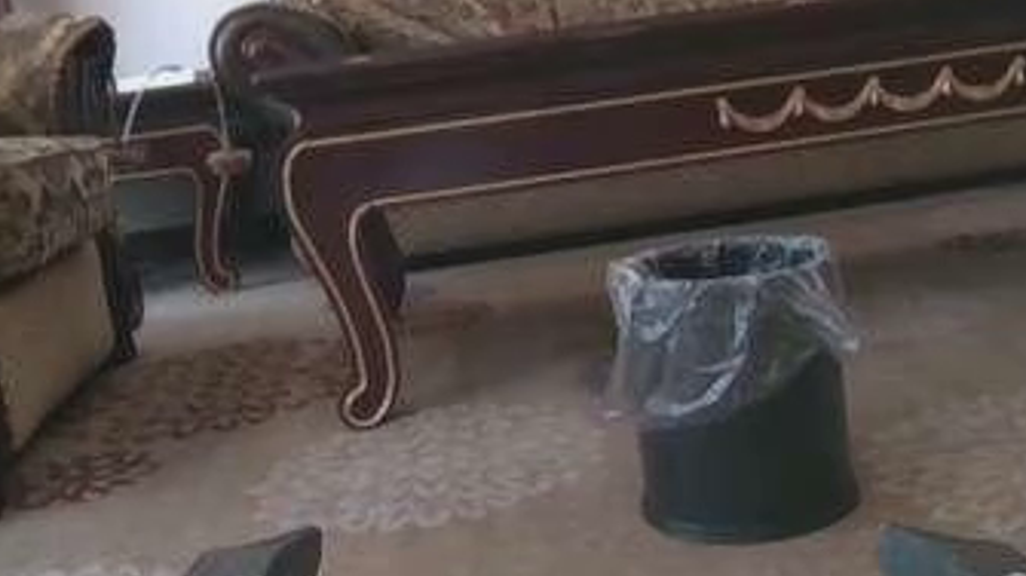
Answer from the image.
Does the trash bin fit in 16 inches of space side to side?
yes
